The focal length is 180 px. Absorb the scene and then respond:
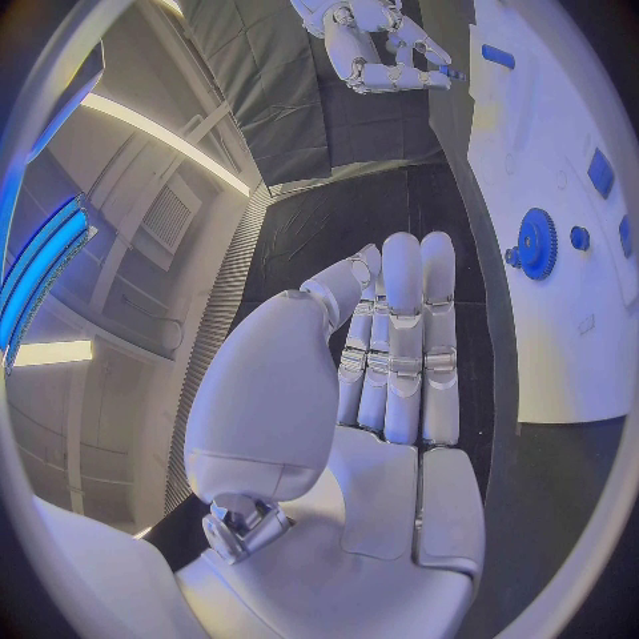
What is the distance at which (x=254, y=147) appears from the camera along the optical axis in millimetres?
1065

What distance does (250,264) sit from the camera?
1.222 meters

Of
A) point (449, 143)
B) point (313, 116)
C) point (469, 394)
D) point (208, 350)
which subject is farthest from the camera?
point (208, 350)

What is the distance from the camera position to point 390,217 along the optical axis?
2.830 feet

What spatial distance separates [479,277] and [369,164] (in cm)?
91.6

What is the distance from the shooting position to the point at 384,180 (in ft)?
3.199

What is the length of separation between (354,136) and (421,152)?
0.430 metres

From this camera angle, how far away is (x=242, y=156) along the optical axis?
218.9cm

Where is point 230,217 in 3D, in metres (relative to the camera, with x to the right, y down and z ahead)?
(-0.978, -0.881, 1.669)

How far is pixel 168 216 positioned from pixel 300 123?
4.780 feet

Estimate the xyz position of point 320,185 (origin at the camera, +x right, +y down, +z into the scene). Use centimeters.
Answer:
(-2.2, -81.2, 121.9)

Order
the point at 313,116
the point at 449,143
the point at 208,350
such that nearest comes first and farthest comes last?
the point at 449,143
the point at 313,116
the point at 208,350

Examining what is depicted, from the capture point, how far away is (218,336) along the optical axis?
3.648 ft

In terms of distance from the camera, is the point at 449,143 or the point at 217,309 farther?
the point at 217,309

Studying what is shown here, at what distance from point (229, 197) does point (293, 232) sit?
136.9 cm

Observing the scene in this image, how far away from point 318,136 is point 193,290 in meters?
1.456

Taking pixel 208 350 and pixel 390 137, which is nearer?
pixel 390 137

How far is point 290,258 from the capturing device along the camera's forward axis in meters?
1.053

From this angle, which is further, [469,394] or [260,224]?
[260,224]

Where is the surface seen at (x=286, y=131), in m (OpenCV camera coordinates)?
(-0.242, -1.016, 0.948)

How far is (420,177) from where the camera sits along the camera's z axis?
0.867 meters

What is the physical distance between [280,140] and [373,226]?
0.840 metres

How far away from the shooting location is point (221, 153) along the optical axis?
196.7 centimetres
